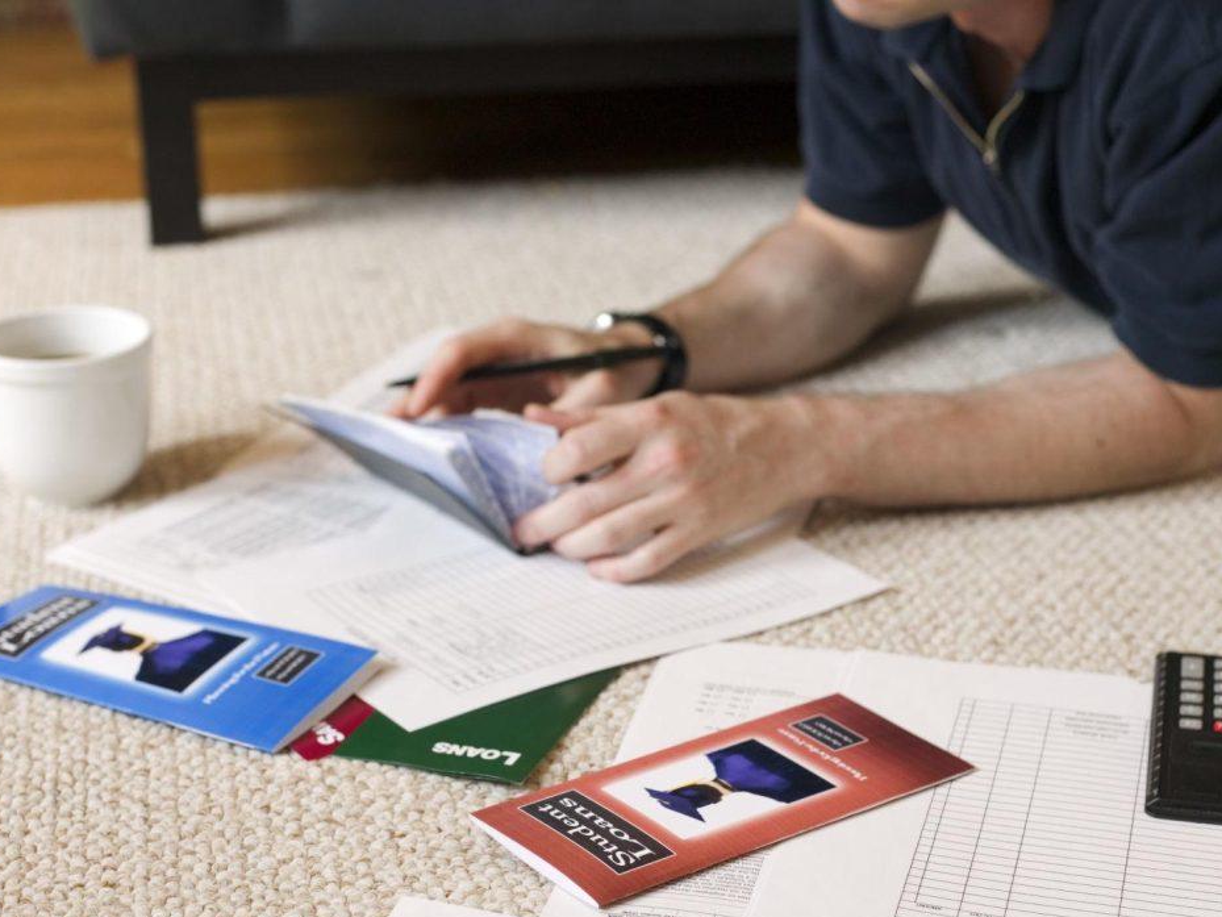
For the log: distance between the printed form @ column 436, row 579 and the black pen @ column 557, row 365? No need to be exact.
14 centimeters
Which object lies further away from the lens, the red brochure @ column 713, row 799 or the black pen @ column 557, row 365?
the black pen
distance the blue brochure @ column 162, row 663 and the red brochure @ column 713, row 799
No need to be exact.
24 centimeters
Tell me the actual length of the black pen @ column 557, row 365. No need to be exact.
13 centimeters
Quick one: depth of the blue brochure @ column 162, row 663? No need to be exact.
104 centimeters
